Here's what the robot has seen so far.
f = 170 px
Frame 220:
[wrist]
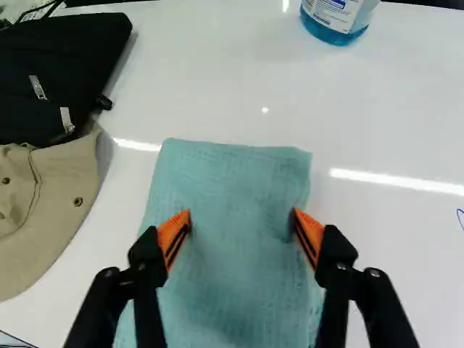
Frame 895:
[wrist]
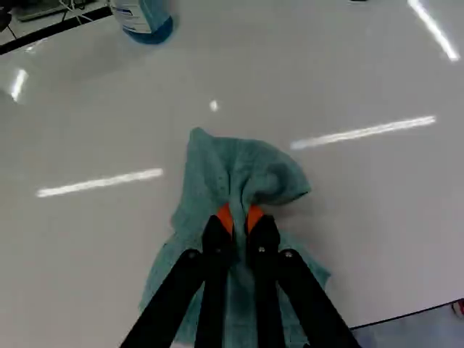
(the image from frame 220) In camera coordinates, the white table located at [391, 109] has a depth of 22.7 cm.
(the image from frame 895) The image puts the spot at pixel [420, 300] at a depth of 17.0 cm.
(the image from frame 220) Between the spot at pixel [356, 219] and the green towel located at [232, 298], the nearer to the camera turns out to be the green towel located at [232, 298].
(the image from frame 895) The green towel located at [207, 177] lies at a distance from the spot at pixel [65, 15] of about 52.7 cm.
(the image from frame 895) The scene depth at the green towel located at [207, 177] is 19.3 cm.
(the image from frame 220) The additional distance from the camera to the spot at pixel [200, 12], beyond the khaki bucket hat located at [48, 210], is 11.1 cm.
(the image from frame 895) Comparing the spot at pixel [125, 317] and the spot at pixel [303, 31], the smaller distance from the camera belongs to the spot at pixel [125, 317].
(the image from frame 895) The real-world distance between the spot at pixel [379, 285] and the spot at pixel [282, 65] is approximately 31.6 cm.
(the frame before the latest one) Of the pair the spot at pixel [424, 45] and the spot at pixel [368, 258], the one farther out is the spot at pixel [424, 45].
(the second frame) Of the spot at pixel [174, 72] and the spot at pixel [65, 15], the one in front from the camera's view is the spot at pixel [174, 72].
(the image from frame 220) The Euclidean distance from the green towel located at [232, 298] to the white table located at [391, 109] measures 30.0 cm.
